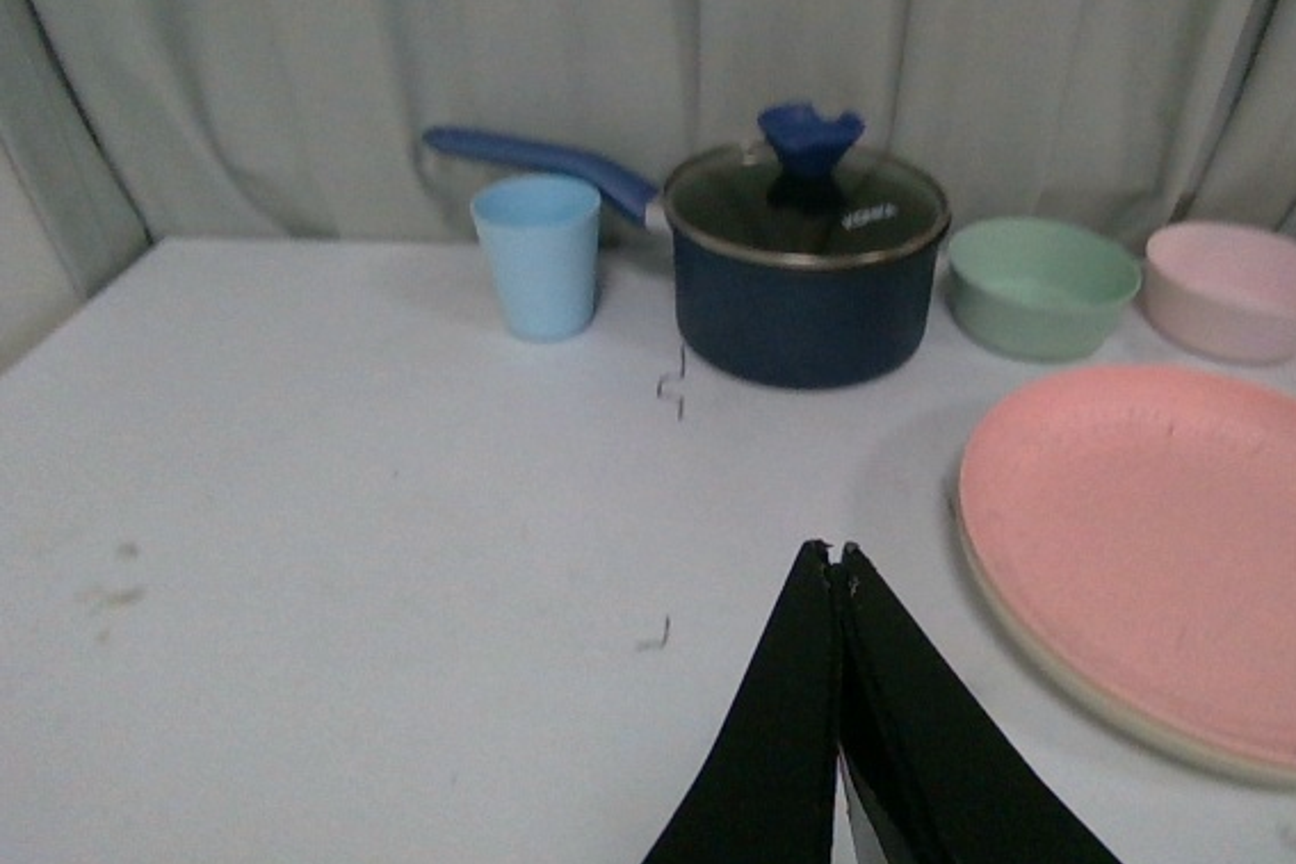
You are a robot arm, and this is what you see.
The range from the camera to the green bowl at (1041,286) is 24 in.
The longest measurement of the light blue cup at (544,265) is around 4 in.
The estimated width of the green bowl at (1041,286) is 4 in.
From the viewpoint of this photo, the pink plate at (1224,566) is 16 in away.
Seen from the camera, the pink bowl at (1244,276) lies at a depth of 24 in.
